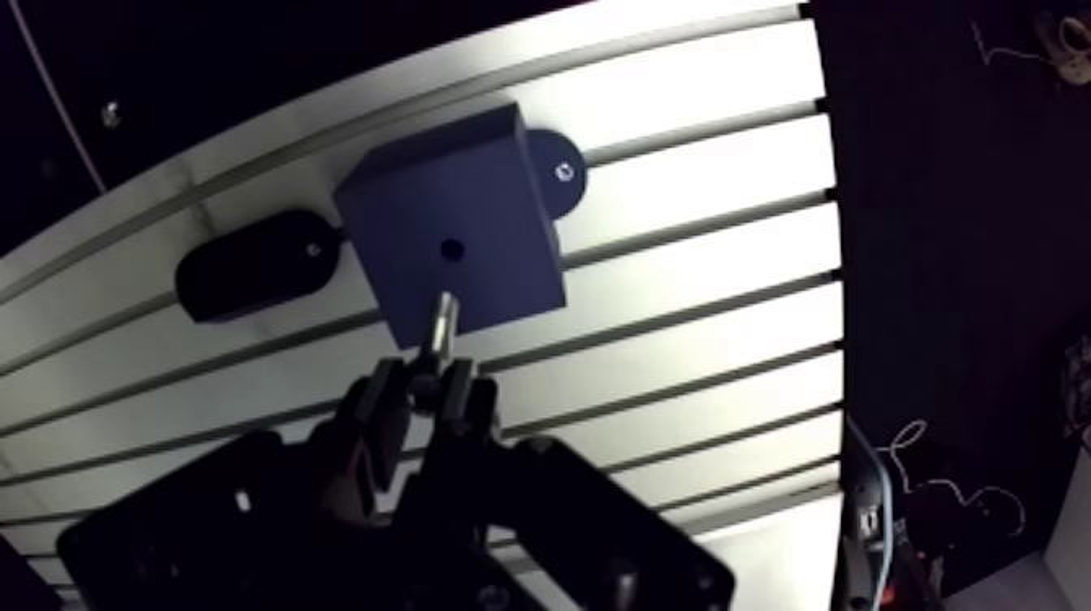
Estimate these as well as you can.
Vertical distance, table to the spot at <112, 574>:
23.6 centimetres
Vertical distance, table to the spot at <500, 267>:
7.0 centimetres
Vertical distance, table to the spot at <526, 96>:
0.0 centimetres
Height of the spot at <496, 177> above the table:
7.0 centimetres
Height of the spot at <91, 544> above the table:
23.4 centimetres
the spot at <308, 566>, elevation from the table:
23.5 centimetres
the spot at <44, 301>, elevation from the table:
0.0 centimetres
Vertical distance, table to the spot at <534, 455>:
19.7 centimetres
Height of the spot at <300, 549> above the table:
23.1 centimetres
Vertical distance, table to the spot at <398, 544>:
23.0 centimetres
